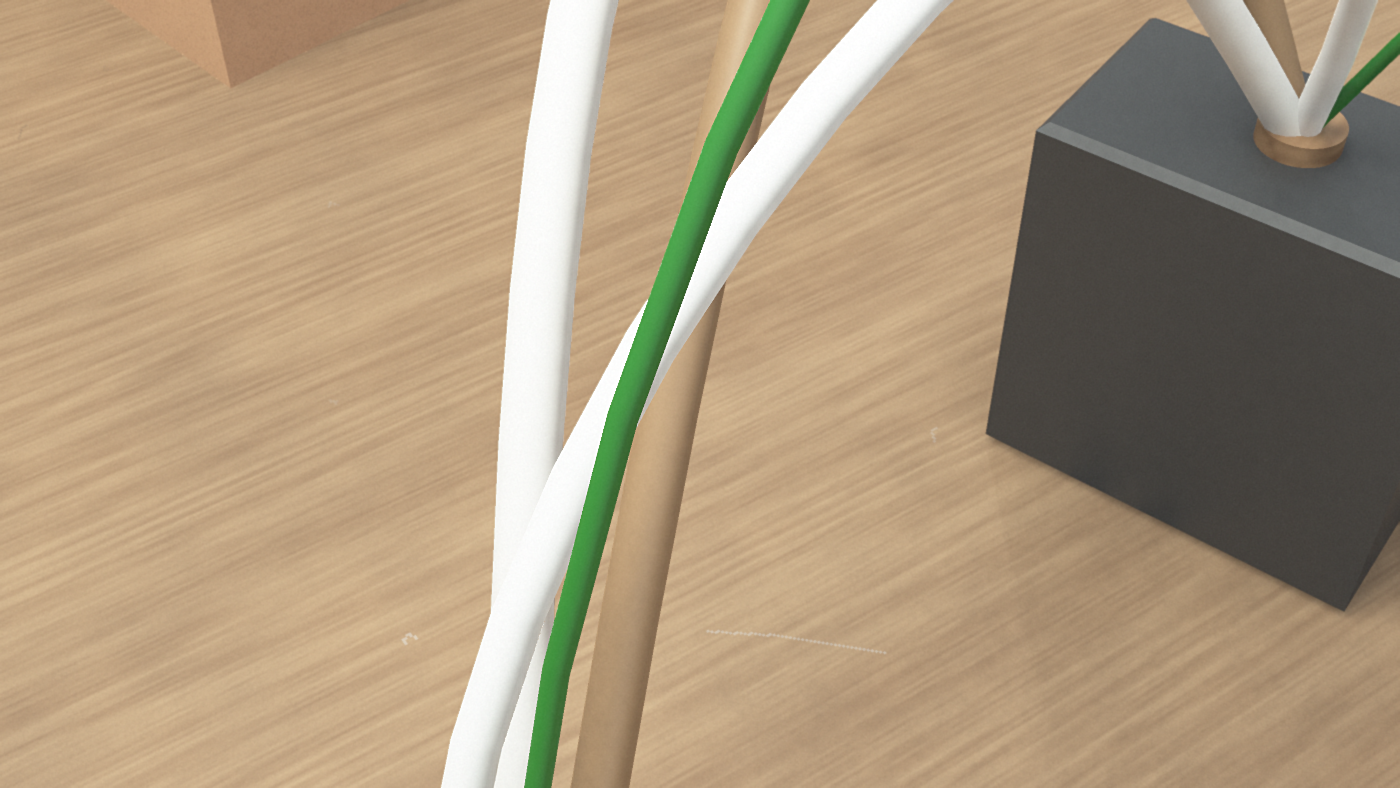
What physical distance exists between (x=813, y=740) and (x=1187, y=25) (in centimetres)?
31.3

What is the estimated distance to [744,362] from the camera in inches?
18.32

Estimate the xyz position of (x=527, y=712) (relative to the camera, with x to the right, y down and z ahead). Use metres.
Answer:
(-0.024, 0.044, 0.241)

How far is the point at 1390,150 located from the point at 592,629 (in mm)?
204

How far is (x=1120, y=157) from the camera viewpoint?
368 millimetres

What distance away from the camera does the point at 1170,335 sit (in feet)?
1.270

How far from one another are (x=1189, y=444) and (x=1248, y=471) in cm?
1.5

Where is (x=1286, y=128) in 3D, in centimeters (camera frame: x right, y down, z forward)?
(12.2, -5.5, 36.2)

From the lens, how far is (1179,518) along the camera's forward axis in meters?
0.419

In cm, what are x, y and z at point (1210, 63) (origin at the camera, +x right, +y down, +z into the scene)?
(11.5, -7.4, 39.1)

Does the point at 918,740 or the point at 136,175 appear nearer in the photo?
the point at 918,740

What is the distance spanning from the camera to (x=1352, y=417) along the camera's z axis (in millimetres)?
369

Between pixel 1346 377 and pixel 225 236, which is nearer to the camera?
pixel 1346 377

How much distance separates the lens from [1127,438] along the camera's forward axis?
1.358 ft

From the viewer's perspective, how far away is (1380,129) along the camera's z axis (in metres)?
0.374

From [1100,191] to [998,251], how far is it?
0.401ft

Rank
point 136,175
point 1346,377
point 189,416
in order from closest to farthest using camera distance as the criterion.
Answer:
point 1346,377, point 189,416, point 136,175

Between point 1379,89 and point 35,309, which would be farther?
point 1379,89

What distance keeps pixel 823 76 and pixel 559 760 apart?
0.213 metres

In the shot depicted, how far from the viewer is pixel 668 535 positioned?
239 mm

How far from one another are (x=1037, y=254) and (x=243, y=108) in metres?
0.273

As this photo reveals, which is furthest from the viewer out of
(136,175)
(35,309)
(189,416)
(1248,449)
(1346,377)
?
(136,175)

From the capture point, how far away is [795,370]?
463mm
